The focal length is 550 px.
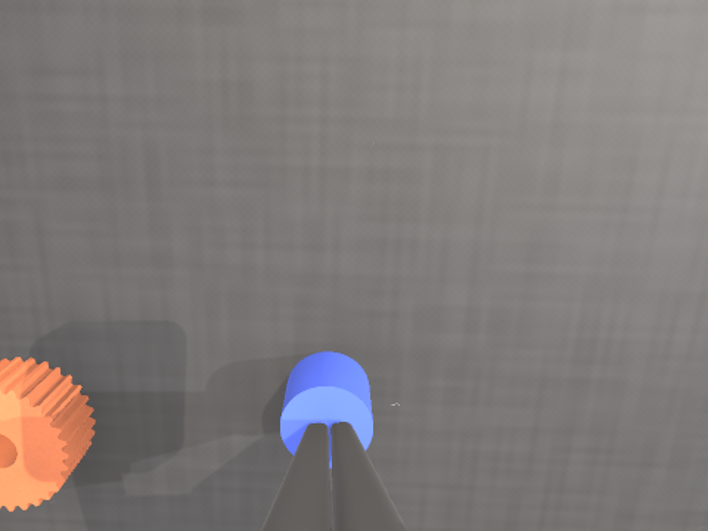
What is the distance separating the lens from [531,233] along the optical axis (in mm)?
175

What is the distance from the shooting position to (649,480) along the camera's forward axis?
7.94 inches

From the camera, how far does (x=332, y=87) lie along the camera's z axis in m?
0.161

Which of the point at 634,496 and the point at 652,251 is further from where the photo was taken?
the point at 634,496

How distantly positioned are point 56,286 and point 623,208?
18.1 centimetres

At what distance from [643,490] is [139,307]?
0.614 feet

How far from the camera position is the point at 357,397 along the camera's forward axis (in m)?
0.164

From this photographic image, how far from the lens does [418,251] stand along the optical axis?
176 mm

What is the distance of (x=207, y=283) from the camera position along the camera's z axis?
6.97 inches

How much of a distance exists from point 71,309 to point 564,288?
16.0 cm

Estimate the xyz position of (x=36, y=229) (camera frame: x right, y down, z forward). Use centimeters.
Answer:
(-10.1, -1.2, 17.0)

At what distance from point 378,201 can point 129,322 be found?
0.091 metres

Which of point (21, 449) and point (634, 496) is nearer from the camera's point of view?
point (21, 449)

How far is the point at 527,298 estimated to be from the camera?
0.181m

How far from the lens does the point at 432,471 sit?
19.9 cm

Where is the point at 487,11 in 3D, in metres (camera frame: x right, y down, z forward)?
(0.037, -0.071, 0.156)

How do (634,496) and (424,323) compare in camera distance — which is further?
(634,496)
